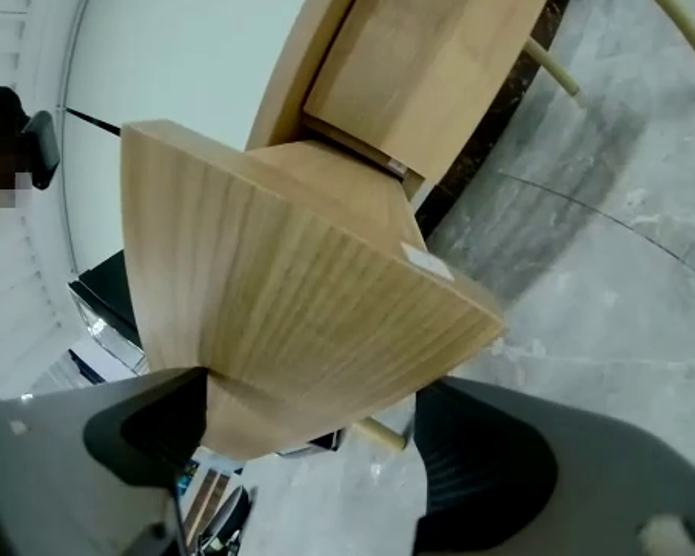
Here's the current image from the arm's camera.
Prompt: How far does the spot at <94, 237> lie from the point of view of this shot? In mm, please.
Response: roughly 1257 millimetres

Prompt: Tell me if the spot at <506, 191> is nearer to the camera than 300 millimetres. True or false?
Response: false

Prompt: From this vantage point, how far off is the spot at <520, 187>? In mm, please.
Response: roughly 506 millimetres

